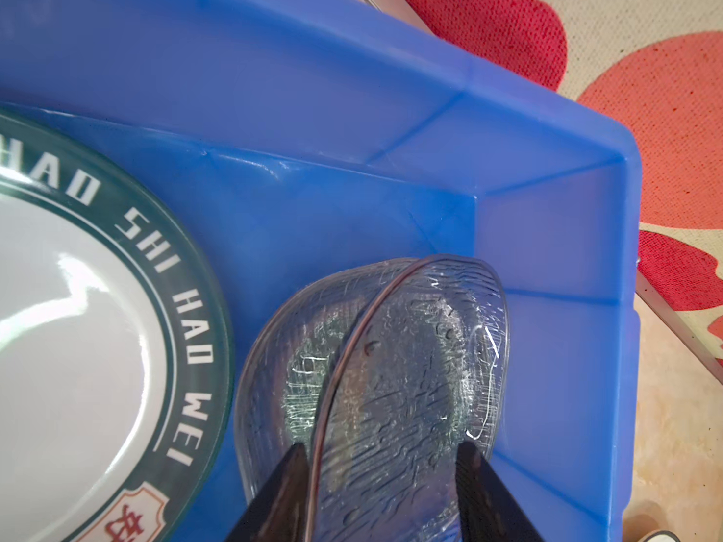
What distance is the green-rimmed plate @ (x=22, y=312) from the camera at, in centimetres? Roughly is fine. ~13 cm
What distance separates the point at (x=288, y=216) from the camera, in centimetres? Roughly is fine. ~17 cm
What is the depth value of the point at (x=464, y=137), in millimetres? ~134 mm
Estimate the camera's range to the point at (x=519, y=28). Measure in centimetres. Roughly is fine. ~21 cm
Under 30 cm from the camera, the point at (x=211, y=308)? Yes
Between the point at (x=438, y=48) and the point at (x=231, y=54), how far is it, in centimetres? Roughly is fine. ~6 cm
